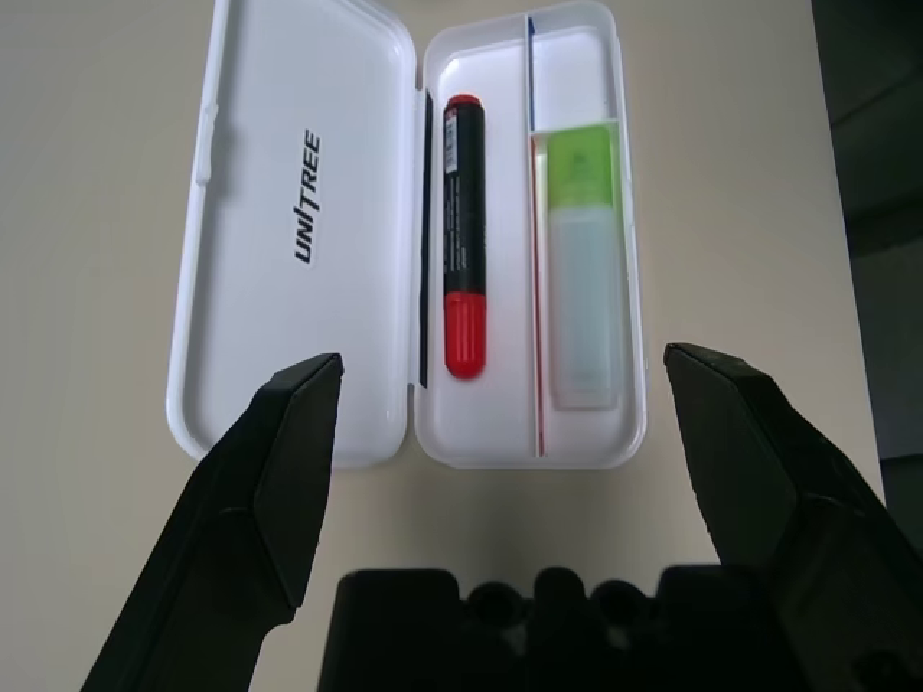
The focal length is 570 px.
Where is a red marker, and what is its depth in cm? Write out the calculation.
Position in the image: (463, 118)
Edge pixels: (444, 236), (483, 236)
Size in pixels = 483 − 444 = 39 px
Physical size ≈ 1.6 cm
Depth = focal length × physical size ÷ size in pixels = 570 × 1.6 ÷ 39 = 23.4 cm
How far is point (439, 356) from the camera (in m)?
0.232
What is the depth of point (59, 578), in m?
0.260
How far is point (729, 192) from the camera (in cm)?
22.0
